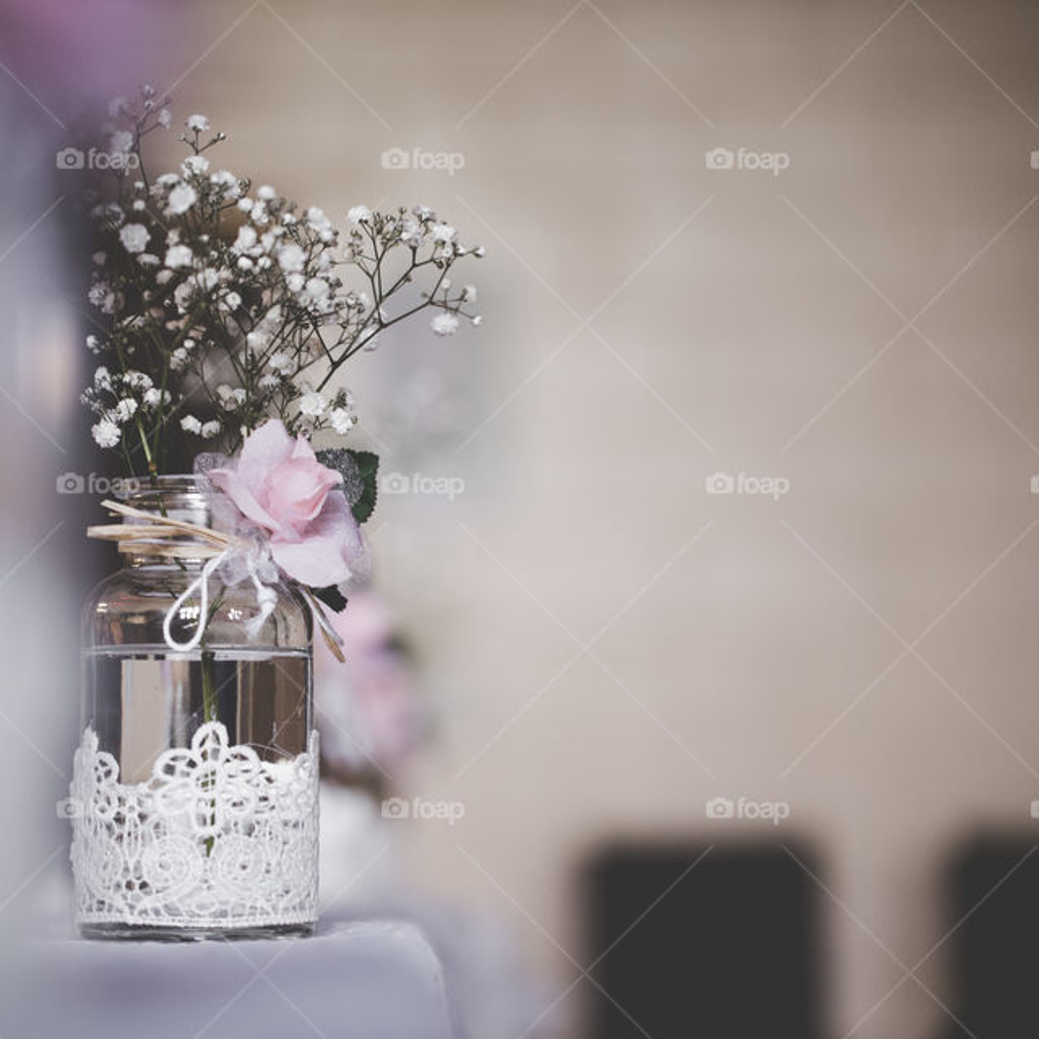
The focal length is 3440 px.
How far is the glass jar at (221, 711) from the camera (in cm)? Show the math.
Endpoints: (189, 475), (186, 939)
True span ≈ 14.1 cm
Span in the image = √((189 − 186)² + (939 − 475)²) = 464 px
Depth = focal length × true span ÷ span in the image = 3440 × 14.1 ÷ 464 = 104.5 cm
